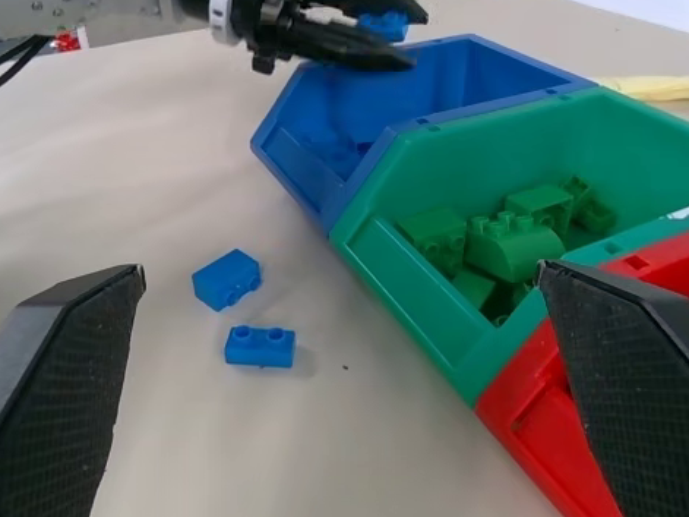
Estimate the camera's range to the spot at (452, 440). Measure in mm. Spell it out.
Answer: two hundred thirty-nine millimetres
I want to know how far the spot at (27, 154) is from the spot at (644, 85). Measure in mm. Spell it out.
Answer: five hundred nineteen millimetres
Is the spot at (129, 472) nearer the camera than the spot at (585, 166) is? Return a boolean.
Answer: true
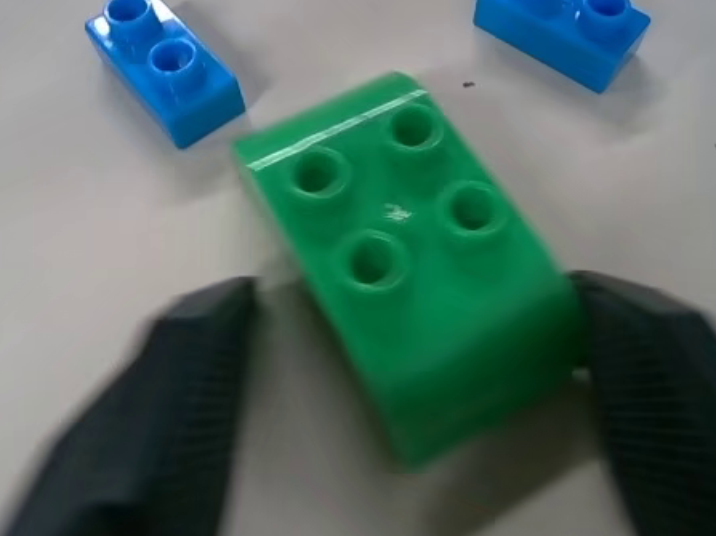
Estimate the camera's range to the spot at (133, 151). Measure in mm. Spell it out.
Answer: one hundred twenty-two millimetres
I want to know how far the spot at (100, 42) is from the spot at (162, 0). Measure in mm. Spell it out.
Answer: twenty-three millimetres
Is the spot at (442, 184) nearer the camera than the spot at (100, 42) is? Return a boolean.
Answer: true
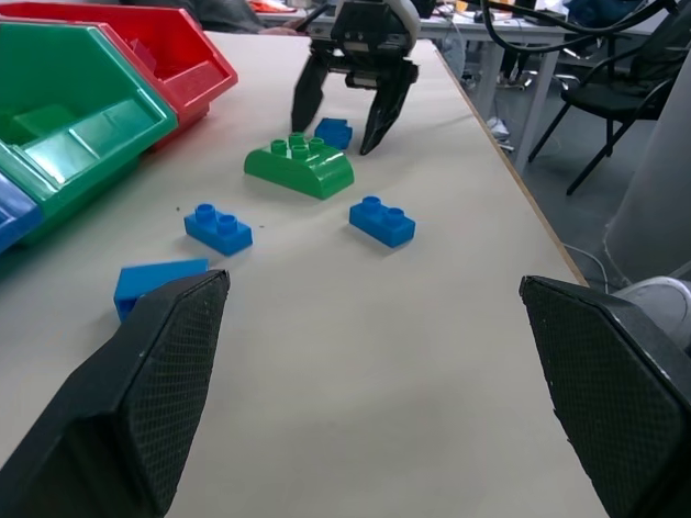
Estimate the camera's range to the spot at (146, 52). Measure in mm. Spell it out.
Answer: two hundred ninety-eight millimetres
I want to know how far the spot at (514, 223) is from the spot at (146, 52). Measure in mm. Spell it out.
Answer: two hundred seventy millimetres
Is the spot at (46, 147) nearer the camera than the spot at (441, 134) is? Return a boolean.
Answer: true
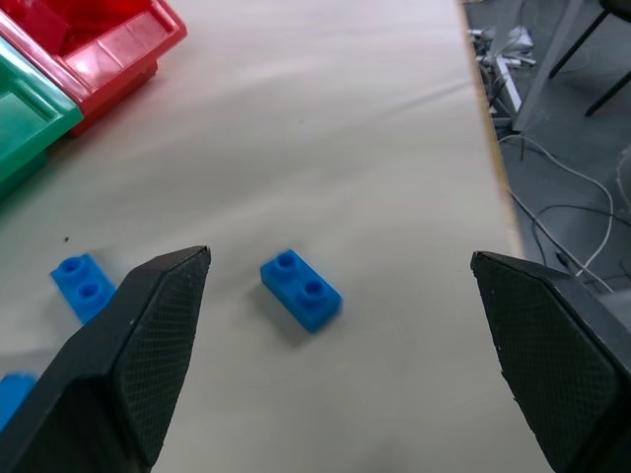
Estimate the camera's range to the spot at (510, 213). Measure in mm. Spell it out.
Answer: one hundred ninety-two millimetres
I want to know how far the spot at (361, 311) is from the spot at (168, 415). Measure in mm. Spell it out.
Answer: ninety-six millimetres
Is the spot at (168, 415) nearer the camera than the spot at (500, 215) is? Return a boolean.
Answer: true
